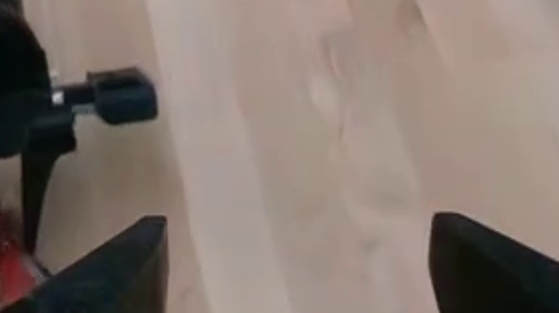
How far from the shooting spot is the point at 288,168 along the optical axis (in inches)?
15.80

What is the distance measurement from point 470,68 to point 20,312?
1.339 feet

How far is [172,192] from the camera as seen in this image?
391mm

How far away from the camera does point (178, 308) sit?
36.1 cm

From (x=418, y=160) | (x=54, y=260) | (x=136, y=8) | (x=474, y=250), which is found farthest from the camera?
(x=136, y=8)

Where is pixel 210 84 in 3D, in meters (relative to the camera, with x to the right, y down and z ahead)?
(-0.046, -0.048, 0.425)

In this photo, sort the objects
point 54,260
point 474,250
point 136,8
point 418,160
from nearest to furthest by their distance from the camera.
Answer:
point 474,250, point 54,260, point 418,160, point 136,8

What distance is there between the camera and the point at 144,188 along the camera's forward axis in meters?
0.392

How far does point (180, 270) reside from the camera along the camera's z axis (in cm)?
37.1

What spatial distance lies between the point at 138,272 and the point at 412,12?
408mm

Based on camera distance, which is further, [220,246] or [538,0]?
[538,0]

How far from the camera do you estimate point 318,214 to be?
389 millimetres

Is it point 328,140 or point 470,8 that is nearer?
point 328,140

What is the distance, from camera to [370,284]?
37.3cm

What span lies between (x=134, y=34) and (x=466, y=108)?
0.227 m

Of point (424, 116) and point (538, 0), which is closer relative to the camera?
point (424, 116)

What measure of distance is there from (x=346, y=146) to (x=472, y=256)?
31.9 centimetres

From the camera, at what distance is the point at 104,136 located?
405 millimetres

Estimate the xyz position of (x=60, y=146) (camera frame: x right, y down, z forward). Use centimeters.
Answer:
(-11.4, -0.5, 33.0)

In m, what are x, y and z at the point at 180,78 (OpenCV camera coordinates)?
(-0.066, -0.052, 0.426)

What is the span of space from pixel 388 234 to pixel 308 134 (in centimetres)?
7.9

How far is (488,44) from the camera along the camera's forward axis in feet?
1.469

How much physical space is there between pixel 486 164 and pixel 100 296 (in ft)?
1.201
